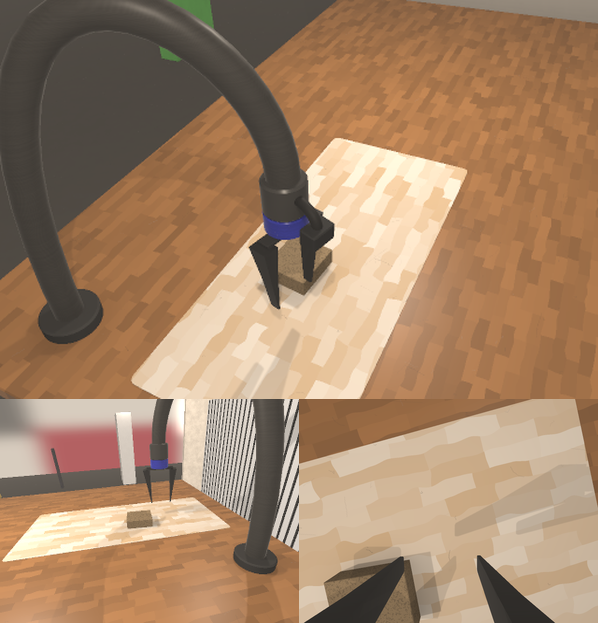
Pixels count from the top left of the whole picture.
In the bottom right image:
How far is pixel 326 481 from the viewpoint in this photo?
190 mm

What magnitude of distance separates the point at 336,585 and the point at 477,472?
0.647 feet

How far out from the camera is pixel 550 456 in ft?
0.626

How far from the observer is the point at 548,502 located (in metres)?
0.195

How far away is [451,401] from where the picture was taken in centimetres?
18.7

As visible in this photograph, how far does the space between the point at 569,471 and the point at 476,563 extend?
0.157 metres

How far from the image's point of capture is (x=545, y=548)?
0.650 ft

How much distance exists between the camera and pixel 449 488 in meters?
0.192

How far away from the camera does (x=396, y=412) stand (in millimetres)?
187

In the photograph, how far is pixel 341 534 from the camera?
19.5 centimetres

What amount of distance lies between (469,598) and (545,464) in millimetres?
187

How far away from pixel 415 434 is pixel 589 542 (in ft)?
0.812

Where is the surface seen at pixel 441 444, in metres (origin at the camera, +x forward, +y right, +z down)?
(0.189, -0.008, -0.078)

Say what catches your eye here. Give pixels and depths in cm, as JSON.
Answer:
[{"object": "box", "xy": [398, 602], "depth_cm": 17.1}]

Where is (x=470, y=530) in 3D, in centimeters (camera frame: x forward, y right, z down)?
(19.6, 2.7, 2.3)
